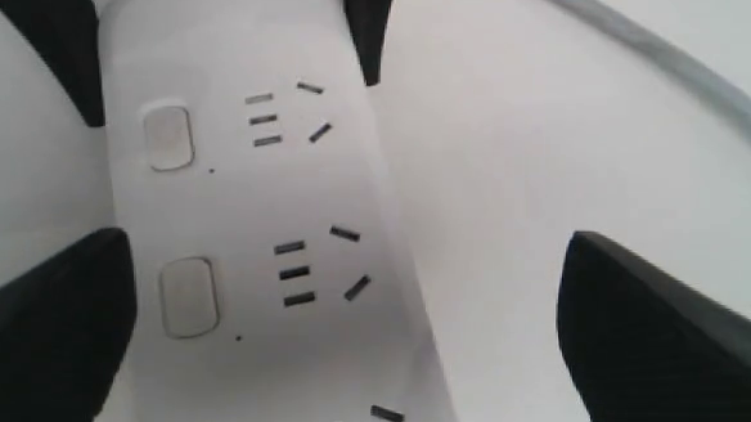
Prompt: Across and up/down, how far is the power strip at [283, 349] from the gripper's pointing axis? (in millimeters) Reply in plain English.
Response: The alignment correction needed for the power strip at [283, 349] in the gripper frame is 14 mm left and 26 mm down.

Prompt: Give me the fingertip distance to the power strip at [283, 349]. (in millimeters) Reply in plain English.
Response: The separation between the fingertips and the power strip at [283, 349] measures 36 mm.

